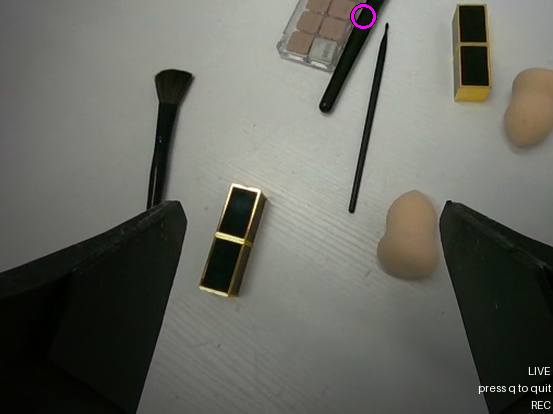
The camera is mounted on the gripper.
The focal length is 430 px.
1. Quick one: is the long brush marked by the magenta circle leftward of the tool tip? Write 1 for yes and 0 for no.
0
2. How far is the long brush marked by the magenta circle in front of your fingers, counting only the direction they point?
0.232 m
